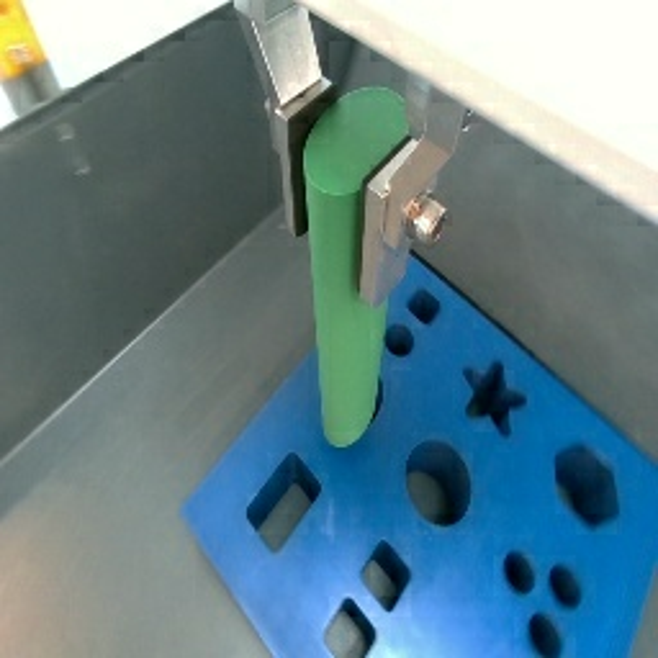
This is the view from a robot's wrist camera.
I'd like the distance from the camera to the spot at x=68, y=471.
1) 304 millimetres
2) 48 millimetres
3) 88 millimetres
4) 164 millimetres
-> 1) 304 millimetres
Estimate depth: the spot at x=168, y=487.
1) 301 millimetres
2) 624 millimetres
-> 1) 301 millimetres
What distance separates the spot at x=497, y=350 from the camera?
1) 174 millimetres
2) 301 millimetres
-> 2) 301 millimetres
How much more distant from the viewpoint is the spot at x=124, y=299 than the spot at x=628, y=541?
1) 47 millimetres
2) 94 millimetres
3) 188 millimetres
-> 2) 94 millimetres
